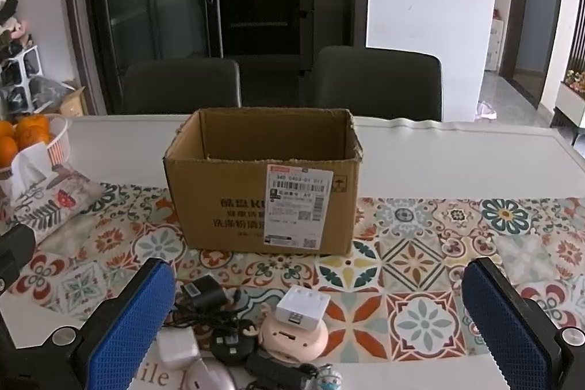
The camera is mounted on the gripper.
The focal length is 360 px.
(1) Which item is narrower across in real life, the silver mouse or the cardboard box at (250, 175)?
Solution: The silver mouse
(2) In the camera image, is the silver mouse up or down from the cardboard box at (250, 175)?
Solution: Down
